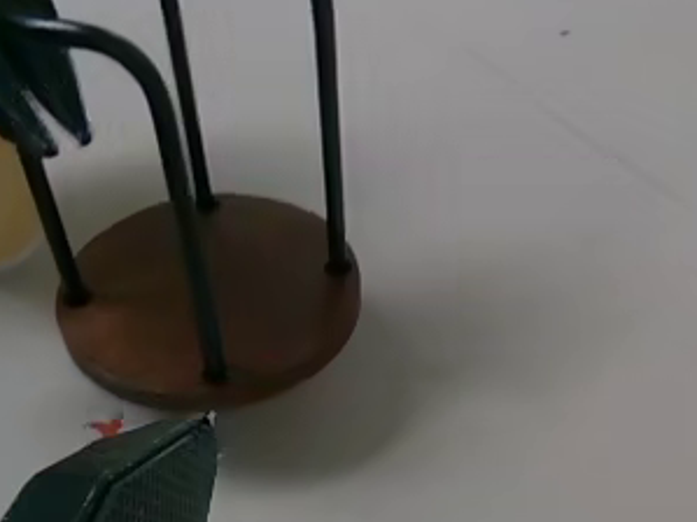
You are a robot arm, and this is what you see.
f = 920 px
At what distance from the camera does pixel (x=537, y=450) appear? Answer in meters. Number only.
0.318
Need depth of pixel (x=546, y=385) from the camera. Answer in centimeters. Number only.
33.9
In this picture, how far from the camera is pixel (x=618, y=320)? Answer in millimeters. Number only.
363
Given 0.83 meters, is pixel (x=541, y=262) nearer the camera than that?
yes
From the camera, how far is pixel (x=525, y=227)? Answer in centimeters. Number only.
40.3
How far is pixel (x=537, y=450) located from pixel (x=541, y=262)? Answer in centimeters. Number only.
9.8
